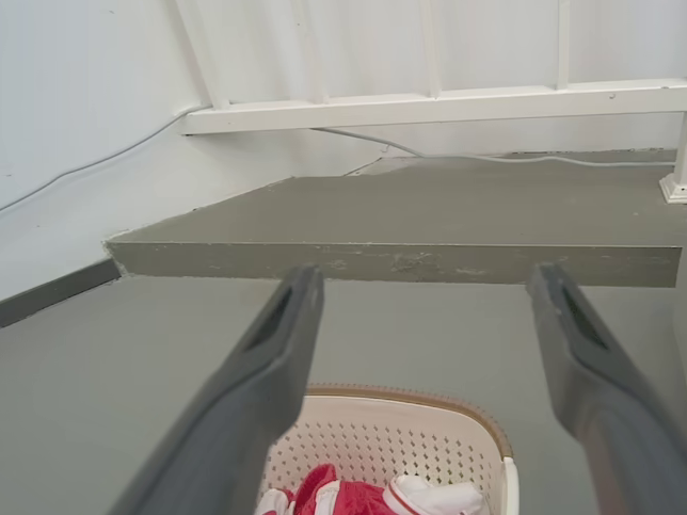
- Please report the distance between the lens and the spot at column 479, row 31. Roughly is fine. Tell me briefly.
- The camera is 34 inches from the spot at column 479, row 31.
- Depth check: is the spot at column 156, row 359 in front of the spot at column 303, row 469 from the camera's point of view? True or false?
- false
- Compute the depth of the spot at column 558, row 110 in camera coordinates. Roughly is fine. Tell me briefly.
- The camera is 28 inches from the spot at column 558, row 110.
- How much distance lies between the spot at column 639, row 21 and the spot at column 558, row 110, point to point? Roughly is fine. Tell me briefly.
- Just about 11 inches.
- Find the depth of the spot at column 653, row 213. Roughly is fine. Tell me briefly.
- Looks like 28 inches.
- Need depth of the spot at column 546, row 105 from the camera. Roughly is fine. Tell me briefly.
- About 27 inches from the camera.
